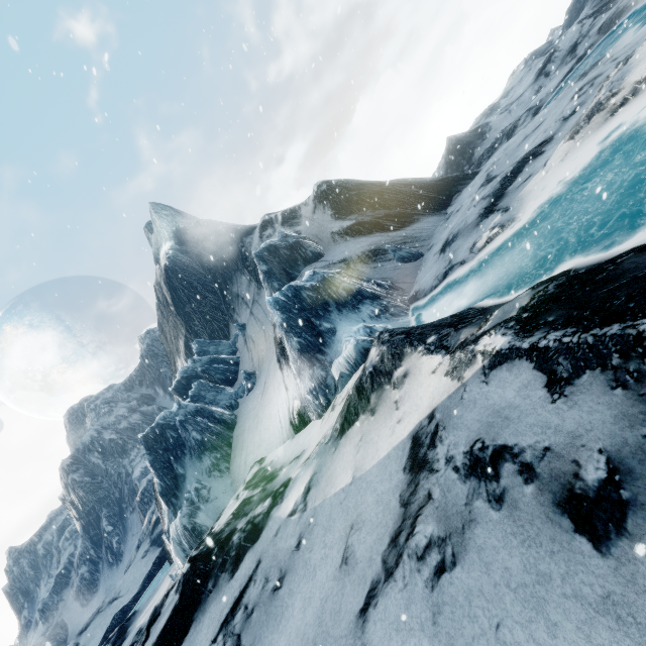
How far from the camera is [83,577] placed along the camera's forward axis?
165 feet

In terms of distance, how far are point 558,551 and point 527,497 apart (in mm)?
499

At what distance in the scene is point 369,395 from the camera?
873cm

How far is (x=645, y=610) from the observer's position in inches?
80.4

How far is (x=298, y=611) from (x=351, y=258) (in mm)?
19348

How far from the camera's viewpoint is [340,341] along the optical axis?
50.7ft

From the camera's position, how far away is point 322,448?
31.9 feet

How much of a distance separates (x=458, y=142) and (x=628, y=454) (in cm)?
4077

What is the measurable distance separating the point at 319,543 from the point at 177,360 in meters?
36.3

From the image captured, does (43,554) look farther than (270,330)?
Yes

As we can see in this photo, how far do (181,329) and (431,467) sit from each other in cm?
3876

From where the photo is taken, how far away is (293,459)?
1295cm

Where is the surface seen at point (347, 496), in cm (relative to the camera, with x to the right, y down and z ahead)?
(53, 368, 686)

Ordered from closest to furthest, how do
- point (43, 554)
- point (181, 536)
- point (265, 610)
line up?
1. point (265, 610)
2. point (181, 536)
3. point (43, 554)

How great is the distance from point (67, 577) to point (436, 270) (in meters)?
79.3

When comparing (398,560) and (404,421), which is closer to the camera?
(398,560)

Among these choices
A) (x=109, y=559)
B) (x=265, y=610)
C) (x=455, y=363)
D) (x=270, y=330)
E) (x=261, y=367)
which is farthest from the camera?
(x=109, y=559)

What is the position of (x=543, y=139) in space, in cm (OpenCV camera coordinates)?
(965, -802, 1413)

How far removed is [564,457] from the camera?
2955mm

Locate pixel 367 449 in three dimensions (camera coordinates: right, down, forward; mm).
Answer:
(1025, 2891, 7371)

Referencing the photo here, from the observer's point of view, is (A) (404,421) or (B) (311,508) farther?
(B) (311,508)

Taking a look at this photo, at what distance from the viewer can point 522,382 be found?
3.95 meters

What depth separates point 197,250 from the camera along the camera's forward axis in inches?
1719
